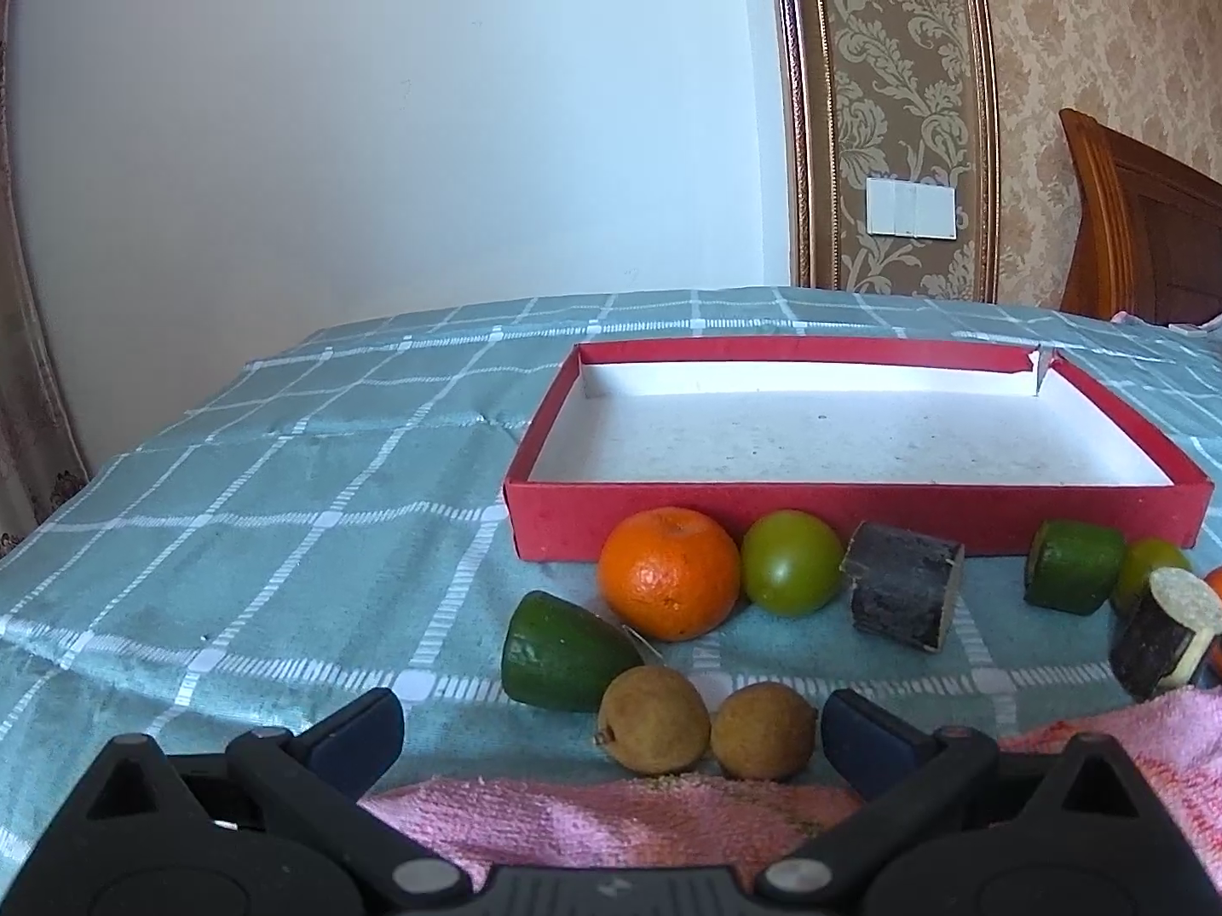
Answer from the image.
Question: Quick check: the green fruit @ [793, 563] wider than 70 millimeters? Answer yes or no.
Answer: No.

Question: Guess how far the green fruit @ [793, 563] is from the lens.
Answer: 18.7 centimeters.

